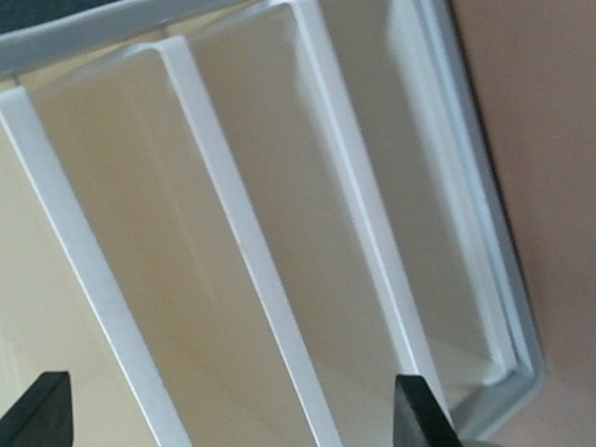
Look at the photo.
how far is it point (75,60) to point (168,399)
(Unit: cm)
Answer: approx. 14.1 cm
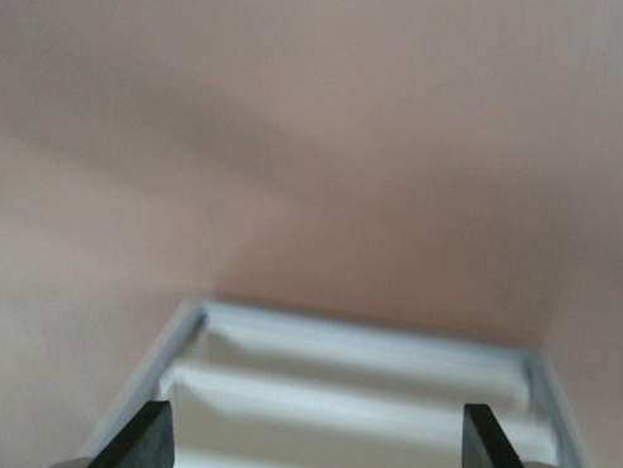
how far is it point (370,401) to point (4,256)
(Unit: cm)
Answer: approx. 32.7 cm
